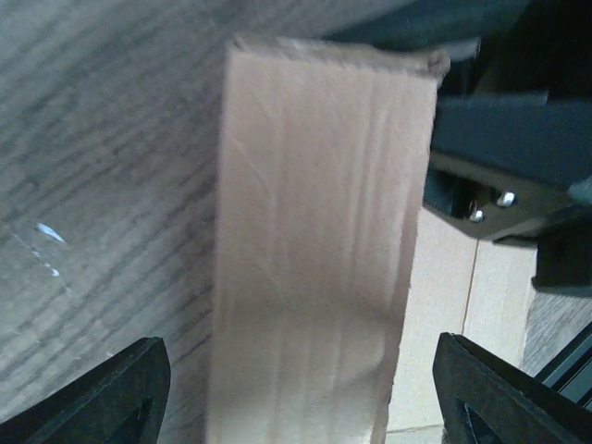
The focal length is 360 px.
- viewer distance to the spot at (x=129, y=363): 75 millimetres.
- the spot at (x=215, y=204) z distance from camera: 171 millimetres.
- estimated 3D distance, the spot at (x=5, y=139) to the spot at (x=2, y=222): 34 millimetres.
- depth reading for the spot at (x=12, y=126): 144 millimetres.
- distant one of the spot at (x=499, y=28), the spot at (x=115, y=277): The spot at (x=115, y=277).
